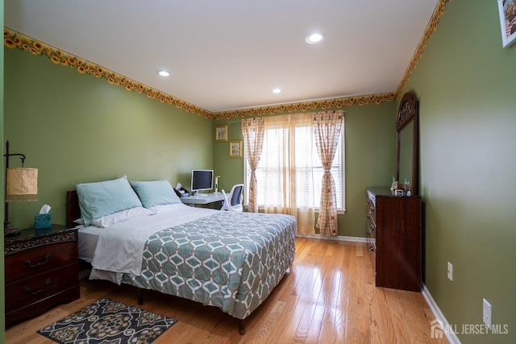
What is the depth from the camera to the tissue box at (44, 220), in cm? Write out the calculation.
Edges: (34, 221), (51, 221)
Physical size across the view ≈ 16.1 cm
Size in the image = 51 - 34 = 17 px
Focal length ≈ 240 px
Depth = focal length · physical size / size in the image = 240 · 16.1 / 17 = 227.3 cm
